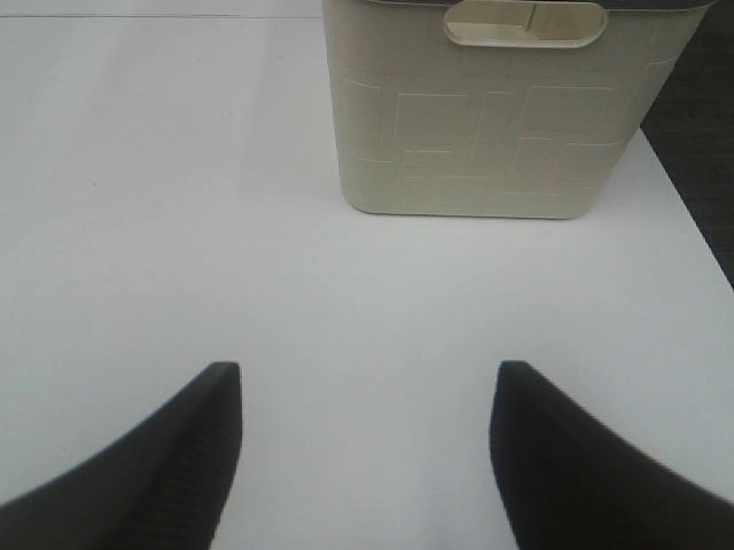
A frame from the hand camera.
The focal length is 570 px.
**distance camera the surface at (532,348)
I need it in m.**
0.414

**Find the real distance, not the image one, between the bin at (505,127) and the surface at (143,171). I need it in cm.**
31.6

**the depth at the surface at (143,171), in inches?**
20.3

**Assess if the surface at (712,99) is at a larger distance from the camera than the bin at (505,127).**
Yep

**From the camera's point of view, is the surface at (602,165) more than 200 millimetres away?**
Yep

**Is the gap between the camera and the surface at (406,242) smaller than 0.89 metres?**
Yep

